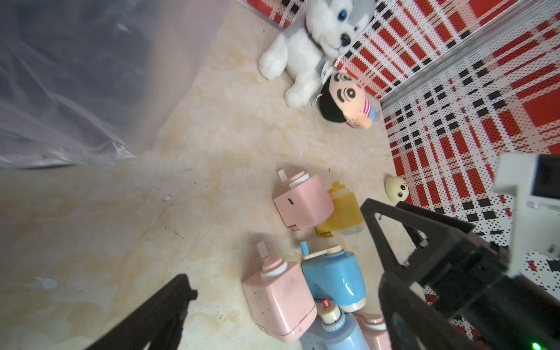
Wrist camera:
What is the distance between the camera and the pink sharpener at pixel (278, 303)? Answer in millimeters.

The depth is 215mm.

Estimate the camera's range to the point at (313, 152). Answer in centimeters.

The depth is 44.1cm.

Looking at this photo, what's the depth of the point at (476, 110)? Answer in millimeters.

Roughly 565mm.

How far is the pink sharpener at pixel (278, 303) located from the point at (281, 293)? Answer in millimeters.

9mm or so.

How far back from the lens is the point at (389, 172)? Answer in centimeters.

60.7cm or so.

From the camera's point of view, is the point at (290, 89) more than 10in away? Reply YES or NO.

YES

